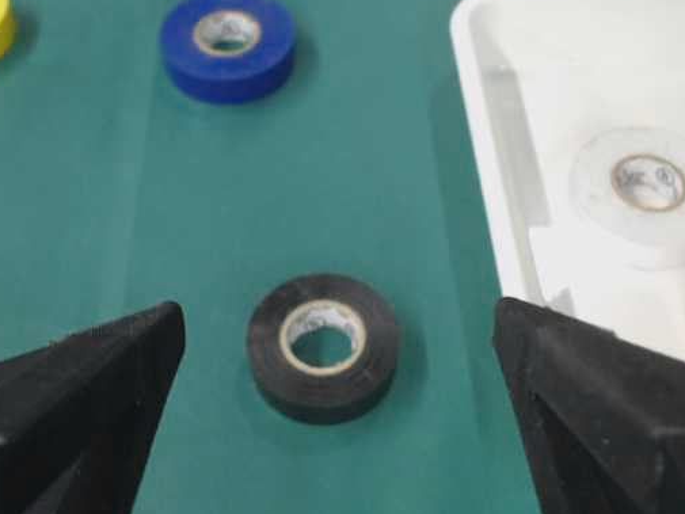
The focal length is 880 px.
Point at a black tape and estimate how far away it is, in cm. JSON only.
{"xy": [341, 396], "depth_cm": 36.9}
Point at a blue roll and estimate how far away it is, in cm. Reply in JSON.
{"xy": [229, 41], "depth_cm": 51.1}
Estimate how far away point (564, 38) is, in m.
0.490
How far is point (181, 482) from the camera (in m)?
0.364
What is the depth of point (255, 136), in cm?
47.5
